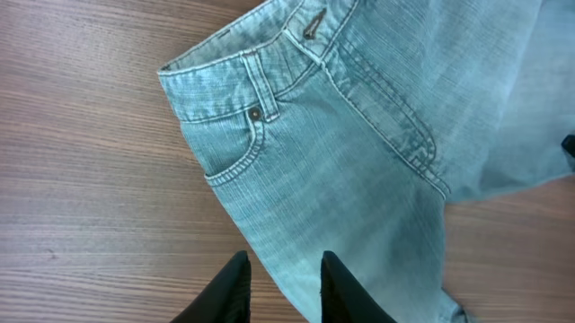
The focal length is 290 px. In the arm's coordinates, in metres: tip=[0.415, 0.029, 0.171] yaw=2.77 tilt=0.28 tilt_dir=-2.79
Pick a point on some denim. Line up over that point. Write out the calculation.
Denim: pixel (410, 101)
Where the gripper would land: (245, 145)
Error right in the picture ~ 0.166 m
Error up in the picture ~ 0.040 m
Picture right, in the arm's axes = (cos(yaw), sin(yaw)) = (cos(2.77), sin(2.77)) = (-0.932, 0.363)
Picture up, in the arm's axes = (-sin(yaw), cos(yaw)) = (-0.363, -0.932)
Move = error right * picture right + error up * picture up = 0.166 * (-0.932, 0.363) + 0.040 * (-0.363, -0.932) = (-0.169, 0.023) m
Target = tip + move = (0.415, 0.029) + (-0.169, 0.023) = (0.246, 0.052) m
Length of the move = sqrt((-0.169)**2 + 0.023**2) = 0.171 m
Lined up before the move (within 0.02 m)? 0.171 >= 0.02, so no
